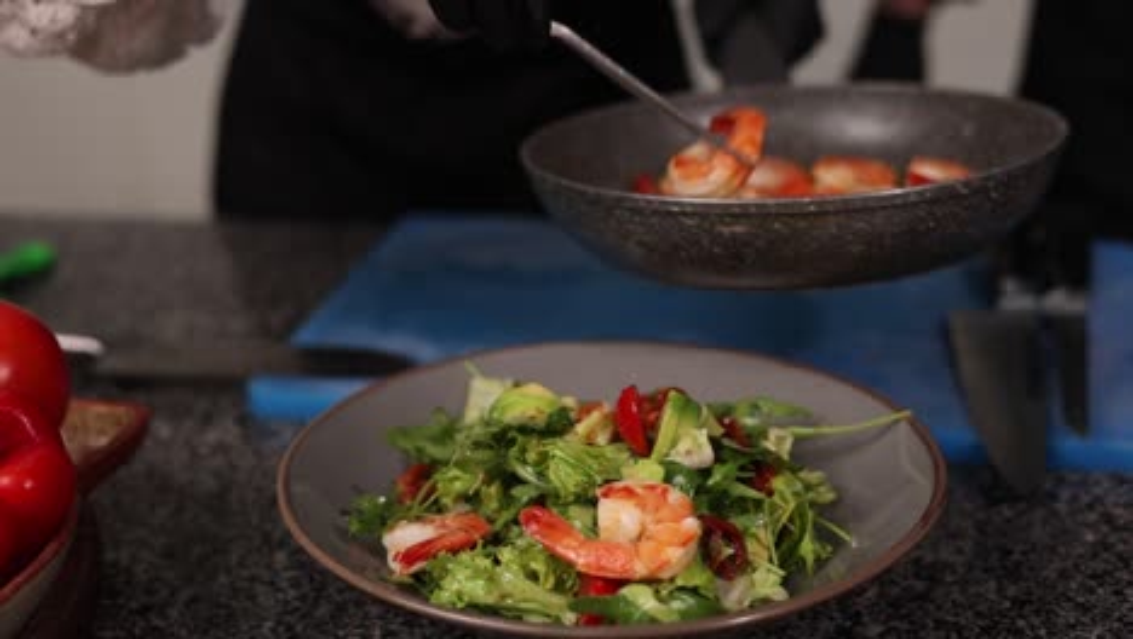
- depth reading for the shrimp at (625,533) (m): 0.843
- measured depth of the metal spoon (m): 1.029
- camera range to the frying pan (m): 0.971
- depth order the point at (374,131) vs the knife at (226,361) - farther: point at (374,131)
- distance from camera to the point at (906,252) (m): 0.993
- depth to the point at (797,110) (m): 1.174
